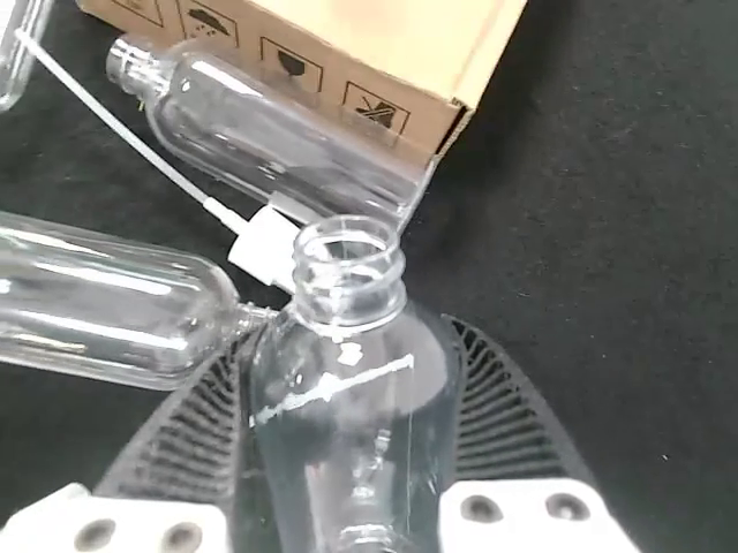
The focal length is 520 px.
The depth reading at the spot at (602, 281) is 0.207 meters.
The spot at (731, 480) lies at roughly 0.190 meters from the camera.
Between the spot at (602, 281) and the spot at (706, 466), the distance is 0.075 meters.
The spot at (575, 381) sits 0.193 meters from the camera.
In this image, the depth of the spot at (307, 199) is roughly 0.172 meters.
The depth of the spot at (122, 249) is 0.176 meters.
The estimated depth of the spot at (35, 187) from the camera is 0.184 meters.
